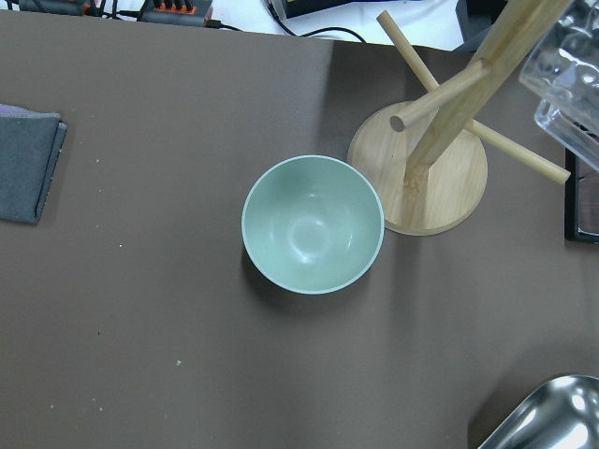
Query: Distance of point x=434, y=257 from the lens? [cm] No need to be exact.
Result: 46
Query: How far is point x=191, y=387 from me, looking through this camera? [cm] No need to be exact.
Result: 43
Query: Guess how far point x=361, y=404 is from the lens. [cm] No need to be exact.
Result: 43
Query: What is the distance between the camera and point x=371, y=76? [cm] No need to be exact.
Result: 50
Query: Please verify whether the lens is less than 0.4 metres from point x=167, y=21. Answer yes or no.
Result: No
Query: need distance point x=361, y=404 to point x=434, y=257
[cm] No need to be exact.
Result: 17
